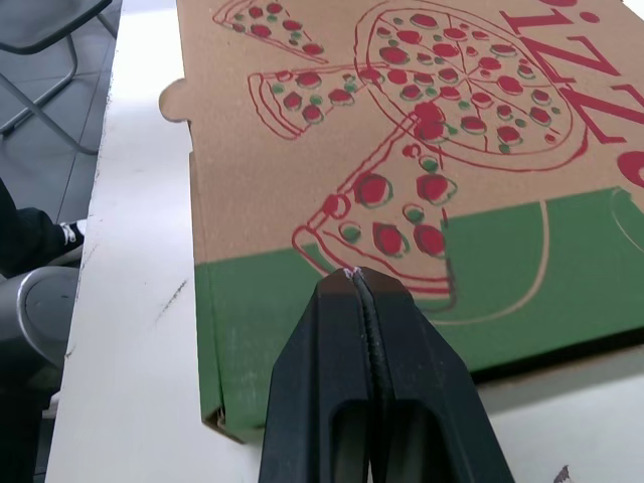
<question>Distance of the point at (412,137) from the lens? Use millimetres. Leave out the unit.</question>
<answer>135</answer>
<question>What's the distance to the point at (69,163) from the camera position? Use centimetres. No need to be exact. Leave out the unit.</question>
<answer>97</answer>
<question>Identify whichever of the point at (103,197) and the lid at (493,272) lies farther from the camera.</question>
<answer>point at (103,197)</answer>
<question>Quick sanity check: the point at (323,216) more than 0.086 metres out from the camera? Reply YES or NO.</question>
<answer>YES.</answer>
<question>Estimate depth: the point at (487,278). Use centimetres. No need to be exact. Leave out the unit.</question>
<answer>11</answer>
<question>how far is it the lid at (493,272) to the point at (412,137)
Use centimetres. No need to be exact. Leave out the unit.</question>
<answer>5</answer>
